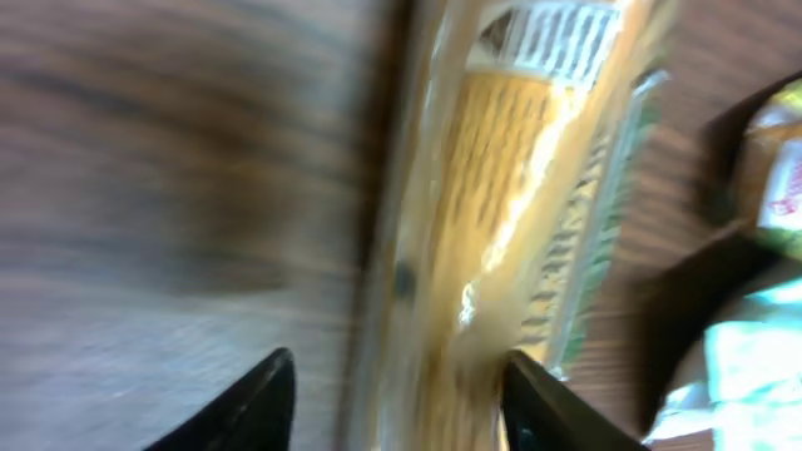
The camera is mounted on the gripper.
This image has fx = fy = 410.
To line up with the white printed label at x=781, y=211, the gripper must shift right.
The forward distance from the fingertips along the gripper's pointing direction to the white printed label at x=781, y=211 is 2.2 inches.
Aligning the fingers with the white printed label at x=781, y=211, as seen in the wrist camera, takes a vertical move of 0.7 inches up.
